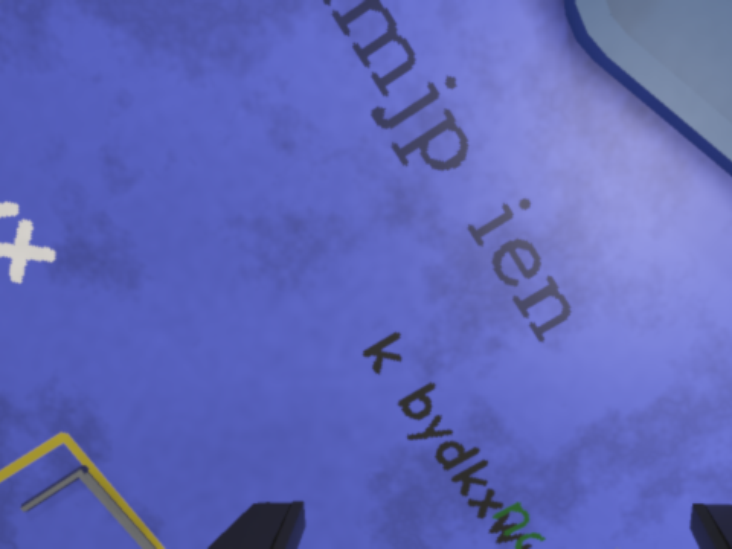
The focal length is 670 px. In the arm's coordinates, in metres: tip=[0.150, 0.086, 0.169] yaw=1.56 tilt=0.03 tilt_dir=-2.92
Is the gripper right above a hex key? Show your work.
Hex key: pixel (99, 494)
Going straight down, the gripper lands at: (489, 355)
Offset right in the picture ≈ -0.127 m
Offset up in the picture ≈ -0.047 m
Picture right, in the arm's axes = (cos(yaw), sin(yaw)) = (cos(1.56), sin(1.56)) = (0.011, 1.000)
Picture up, in the arm's axes = (-sin(yaw), cos(yaw)) = (-1.000, 0.011)
Move = offset right · picture right + offset up · picture up = -0.127 · (0.011, 1.000) + (-0.047) · (-1.000, 0.011) = (0.046, -0.128) m
Goal = tip + move = (0.150, 0.086) + (0.046, -0.128) = (0.196, -0.042) m
Distance to move = √(0.046² + (-0.128)²) = 0.136 m
Lined up (within 0.02 m)? 0.136 ≥ 0.02, so no
